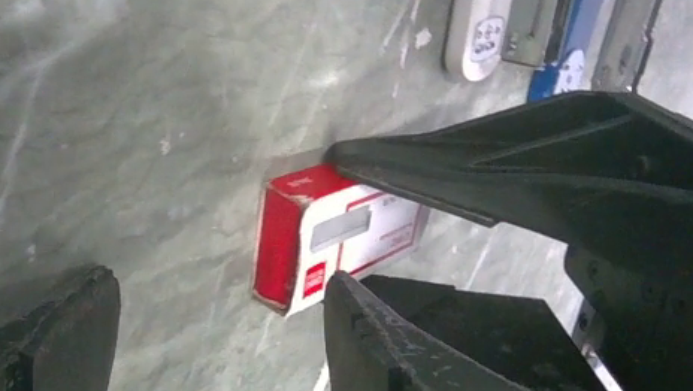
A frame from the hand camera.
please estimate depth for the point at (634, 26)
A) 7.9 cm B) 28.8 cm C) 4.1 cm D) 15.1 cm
B

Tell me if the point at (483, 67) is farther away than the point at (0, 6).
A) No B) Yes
B

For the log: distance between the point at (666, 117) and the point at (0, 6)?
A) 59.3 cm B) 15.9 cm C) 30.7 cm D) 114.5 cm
B

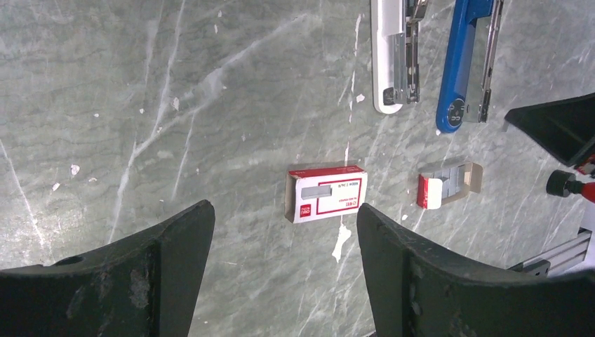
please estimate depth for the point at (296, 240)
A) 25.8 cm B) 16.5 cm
A

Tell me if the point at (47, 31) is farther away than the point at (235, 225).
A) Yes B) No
B

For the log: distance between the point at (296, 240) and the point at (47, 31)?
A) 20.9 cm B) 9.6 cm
A

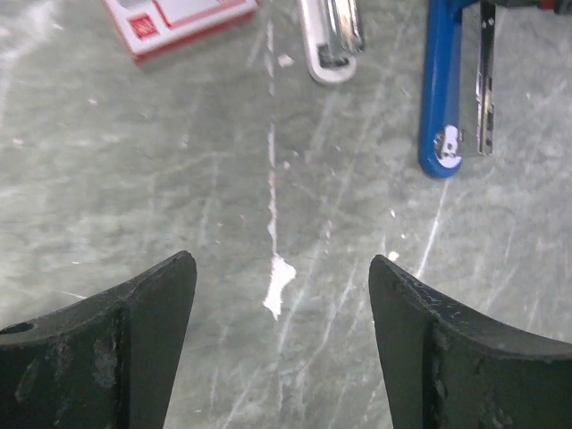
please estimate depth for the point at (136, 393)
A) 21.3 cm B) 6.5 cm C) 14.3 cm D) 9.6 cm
D

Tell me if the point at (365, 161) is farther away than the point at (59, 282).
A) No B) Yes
B

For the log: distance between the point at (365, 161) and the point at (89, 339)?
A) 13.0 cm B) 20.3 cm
B

